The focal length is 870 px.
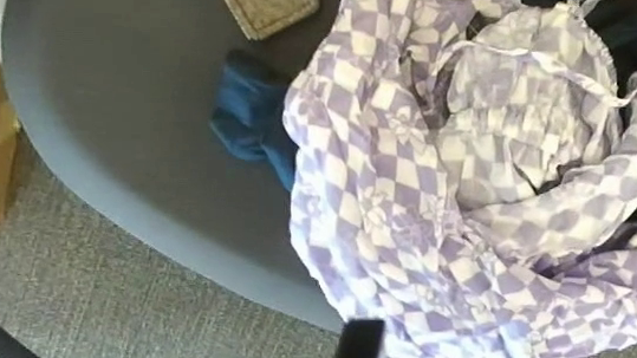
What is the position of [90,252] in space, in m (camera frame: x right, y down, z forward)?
(-0.377, 0.126, 1.538)

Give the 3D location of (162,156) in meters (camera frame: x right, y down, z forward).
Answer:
(-0.099, -0.014, 0.593)

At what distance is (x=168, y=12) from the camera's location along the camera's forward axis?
560 mm

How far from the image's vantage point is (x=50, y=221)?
4.987ft

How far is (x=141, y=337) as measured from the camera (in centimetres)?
160.3

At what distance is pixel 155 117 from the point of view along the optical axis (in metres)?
0.585

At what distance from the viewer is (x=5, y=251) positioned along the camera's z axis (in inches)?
60.84

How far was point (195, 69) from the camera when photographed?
57.3 centimetres

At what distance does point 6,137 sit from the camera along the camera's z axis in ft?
4.567

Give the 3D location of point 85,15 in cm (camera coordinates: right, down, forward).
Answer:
(-13.8, -9.8, 56.4)

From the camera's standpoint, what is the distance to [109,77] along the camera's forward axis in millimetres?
576

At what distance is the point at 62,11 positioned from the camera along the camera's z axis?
22.21 inches
